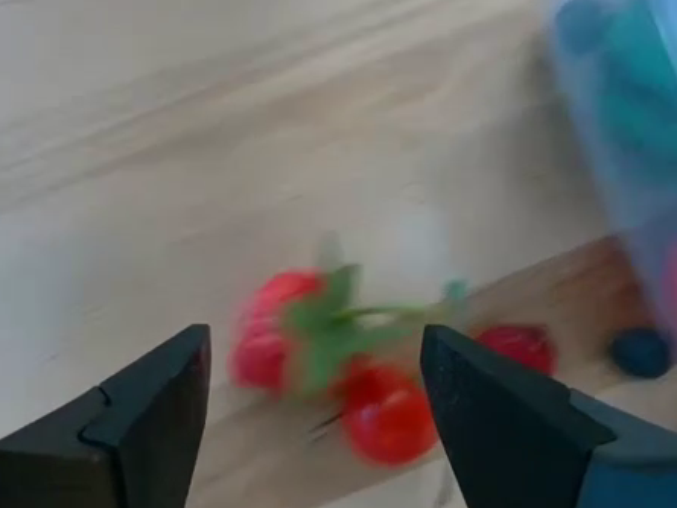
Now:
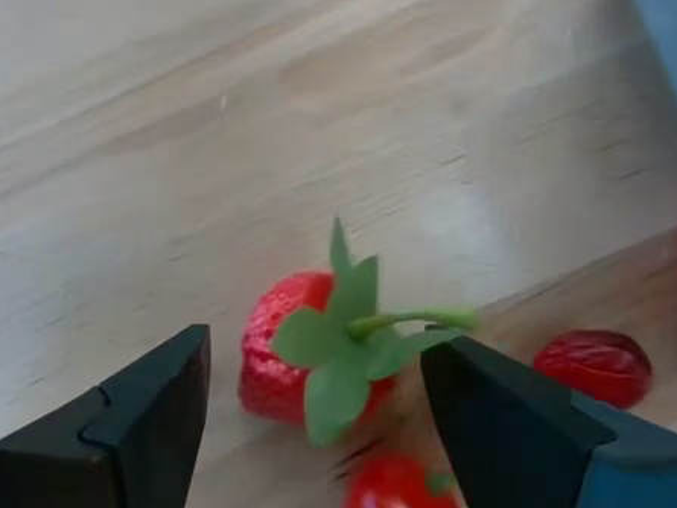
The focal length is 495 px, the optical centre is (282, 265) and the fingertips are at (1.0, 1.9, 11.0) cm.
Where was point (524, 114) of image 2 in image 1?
[468, 149]
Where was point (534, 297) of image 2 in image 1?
[471, 297]
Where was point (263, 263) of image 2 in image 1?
[256, 261]
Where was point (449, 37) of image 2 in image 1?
[410, 84]
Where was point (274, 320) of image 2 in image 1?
[266, 308]
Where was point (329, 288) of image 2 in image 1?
[315, 286]
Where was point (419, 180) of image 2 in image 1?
[385, 198]
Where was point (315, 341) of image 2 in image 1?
[301, 323]
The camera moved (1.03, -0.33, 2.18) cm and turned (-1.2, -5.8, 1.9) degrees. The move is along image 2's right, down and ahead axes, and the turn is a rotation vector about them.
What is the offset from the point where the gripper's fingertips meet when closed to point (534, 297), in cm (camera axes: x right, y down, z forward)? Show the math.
In image 1: (471, 297)
Lens distortion: small
With the camera's turn undone = (471, 297) rotated by (1.2, 5.8, -1.9) degrees = (532, 280)
Shift in y = 280 - 297 = -17 px
Pixels from centre = 280 - 265 = 15 px
Depth = (focal length * move down - pixels from centre * move ahead) / shift = (495 * (-0.33) - 15 * 2.18) / (-17) = (-163.35 - 32.7) / (-17) = -196.05 / (-17) = 11.5 cm
Right of the camera = (x - centre x) * depth / focal length = (534 - 282) * 11.5 / 495 = 5.9 cm
Down from the camera = (y - centre y) * depth / focal length = (297 - 265) * 11.5 / 495 = 0.7 cm
From the fingertips = (right, down, depth) - fingertips = (5.9, 0.7, 11.5) - (1.0, 1.9, 11.0) = (4.9, -1.2, 0.5) cm
Between the fingers? maybe
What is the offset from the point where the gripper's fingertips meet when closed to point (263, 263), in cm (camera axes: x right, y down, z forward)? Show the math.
In image 1: (256, 261)
Lens distortion: small
With the camera's turn undone = (256, 261) rotated by (1.2, 5.8, -1.9) degrees = (306, 251)
Shift in x = 306 - 263 = 43 px
Pixels from centre = 306 - 282 = 24 px
Depth = (focal length * move right - pixels from centre * move ahead) / shift = (495 * 1.03 - 24 * 2.18) / 43 = (509.85 - 52.32) / 43 = 457.53 / 43 = 10.6 cm
Right of the camera = (x - centre x) * depth / focal length = (263 - 282) * 10.6 / 495 = -0.4 cm
Down from the camera = (y - centre y) * depth / focal length = (263 - 265) * 10.6 / 495 = 0.0 cm
From the fingertips = (right, down, depth) - fingertips = (-0.4, 0.0, 10.6) - (1.0, 1.9, 11.0) = (-1.4, -1.9, -0.4) cm
Between the fingers? no
